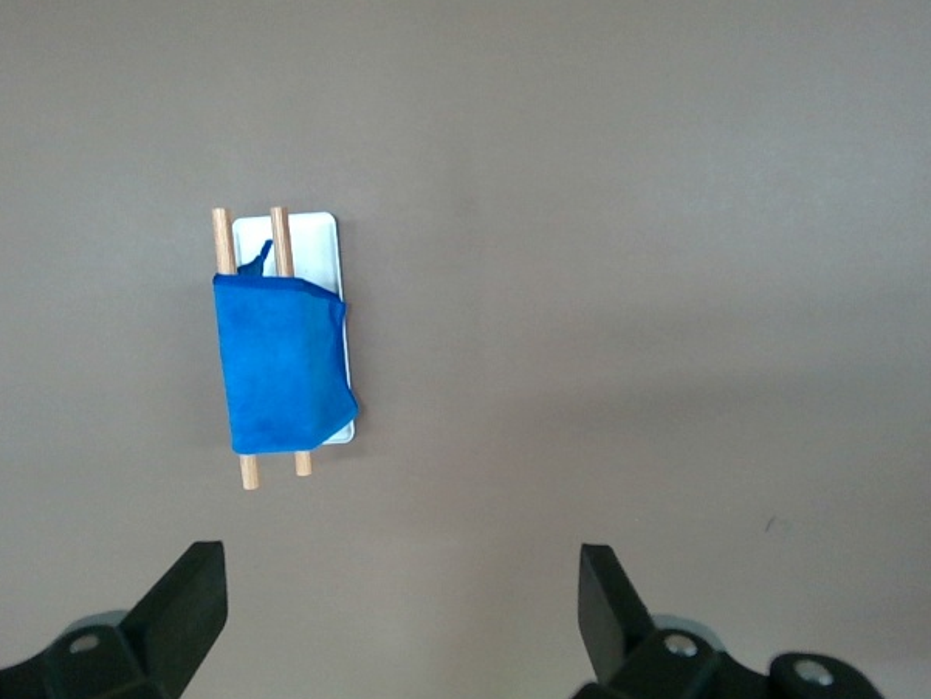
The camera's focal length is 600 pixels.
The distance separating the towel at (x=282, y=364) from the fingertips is 38 centimeters.
